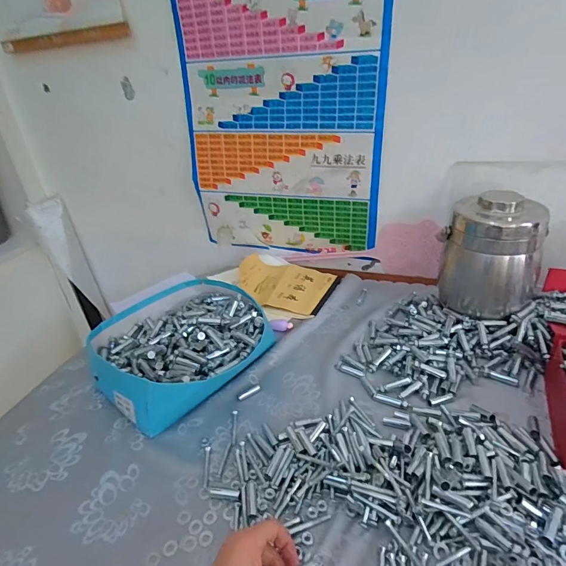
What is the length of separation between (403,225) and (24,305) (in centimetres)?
115.3

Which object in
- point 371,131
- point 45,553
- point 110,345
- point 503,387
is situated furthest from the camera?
point 371,131

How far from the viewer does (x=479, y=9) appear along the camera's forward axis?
65.1 centimetres

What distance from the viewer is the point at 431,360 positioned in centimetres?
61.4

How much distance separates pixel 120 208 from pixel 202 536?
41.03 inches

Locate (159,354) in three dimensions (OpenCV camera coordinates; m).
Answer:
(-0.198, 0.115, 0.612)

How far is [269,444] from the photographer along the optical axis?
0.525 metres

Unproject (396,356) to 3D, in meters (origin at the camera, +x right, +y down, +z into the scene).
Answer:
(0.193, 0.124, 0.645)

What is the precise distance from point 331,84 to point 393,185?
0.246 metres

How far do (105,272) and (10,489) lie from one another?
35.75 inches

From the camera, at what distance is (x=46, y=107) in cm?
111.6

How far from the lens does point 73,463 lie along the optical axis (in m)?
0.535

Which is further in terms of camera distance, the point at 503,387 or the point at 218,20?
the point at 218,20

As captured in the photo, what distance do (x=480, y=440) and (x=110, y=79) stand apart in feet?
3.608

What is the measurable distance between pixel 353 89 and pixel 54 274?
42.70 inches

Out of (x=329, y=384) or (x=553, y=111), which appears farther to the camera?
(x=553, y=111)

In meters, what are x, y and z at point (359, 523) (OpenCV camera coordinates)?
(0.086, 0.273, 0.431)

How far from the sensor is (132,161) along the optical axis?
45.13 inches

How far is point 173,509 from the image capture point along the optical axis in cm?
46.5

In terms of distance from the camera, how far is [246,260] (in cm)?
98.1

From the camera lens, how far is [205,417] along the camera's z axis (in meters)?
0.586

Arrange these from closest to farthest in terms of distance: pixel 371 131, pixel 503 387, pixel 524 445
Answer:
pixel 524 445 → pixel 503 387 → pixel 371 131

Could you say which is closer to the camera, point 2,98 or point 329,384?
point 329,384
